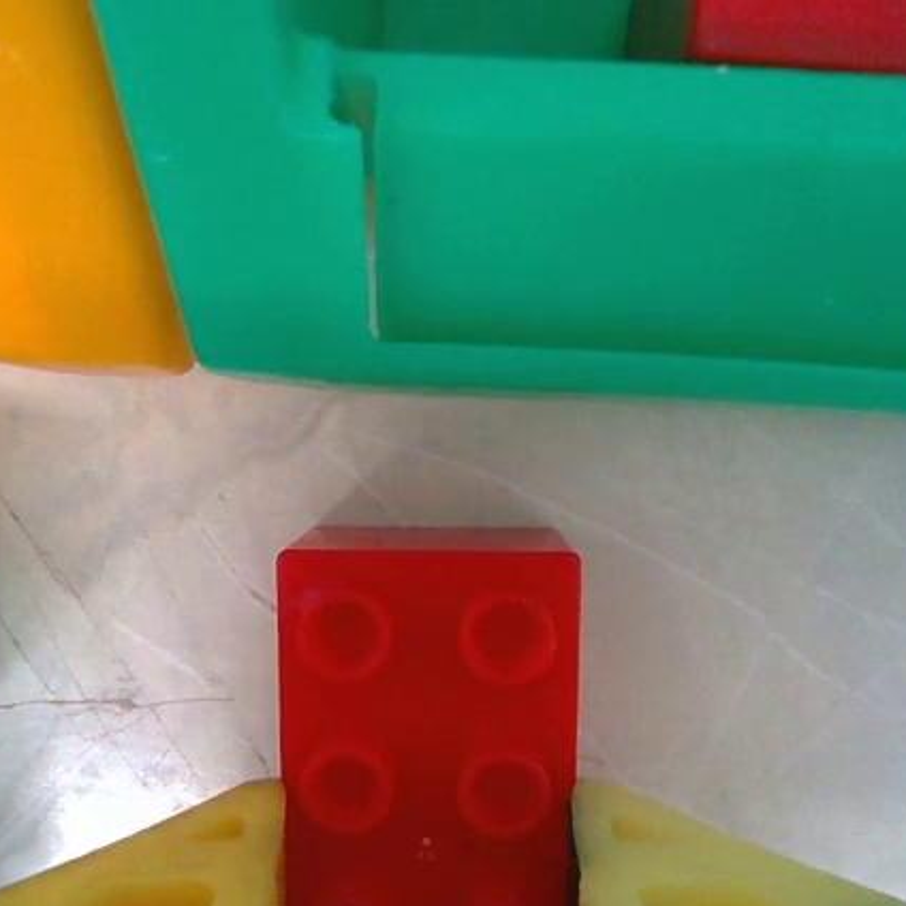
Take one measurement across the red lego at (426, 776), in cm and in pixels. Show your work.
Real size ≈ 2.9 cm
Opposite edges: (285, 776), (573, 776)
Size in pixels = 573 − 285 = 288 px
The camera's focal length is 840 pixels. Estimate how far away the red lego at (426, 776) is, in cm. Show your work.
Depth = focal length × real size ÷ size in pixels = 840 × 2.9 ÷ 288 = 8.5 cm
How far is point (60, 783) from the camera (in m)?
0.11
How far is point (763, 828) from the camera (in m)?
0.11
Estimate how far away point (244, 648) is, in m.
0.11
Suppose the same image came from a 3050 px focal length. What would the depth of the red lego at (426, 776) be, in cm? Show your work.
Depth = focal length × real size ÷ size in pixels = 3050 × 2.9 ÷ 288 = 30.7 cm
